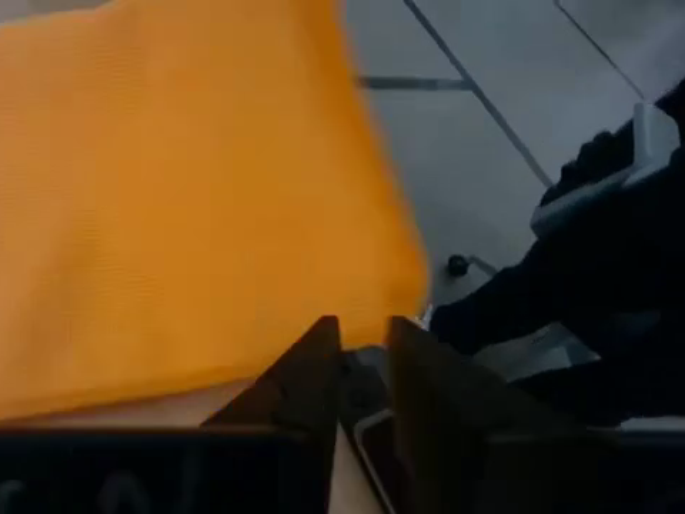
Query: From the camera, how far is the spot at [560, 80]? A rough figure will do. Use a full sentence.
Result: Measured from the camera, the spot at [560, 80] is 2.6 metres away.
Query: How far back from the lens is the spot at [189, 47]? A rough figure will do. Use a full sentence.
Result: The camera sees the spot at [189, 47] at a depth of 0.2 metres.
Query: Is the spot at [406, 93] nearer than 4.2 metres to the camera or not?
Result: Yes
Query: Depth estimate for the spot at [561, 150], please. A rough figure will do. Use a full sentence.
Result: From the viewpoint of this photo, the spot at [561, 150] is 2.2 metres away.
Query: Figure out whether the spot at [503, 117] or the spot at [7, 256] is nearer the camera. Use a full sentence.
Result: From the camera's viewpoint, the closer of the spot at [7, 256] and the spot at [503, 117] is the spot at [7, 256].
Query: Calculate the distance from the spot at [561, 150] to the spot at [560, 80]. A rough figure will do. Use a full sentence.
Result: Between the spot at [561, 150] and the spot at [560, 80], the distance is 0.7 metres.
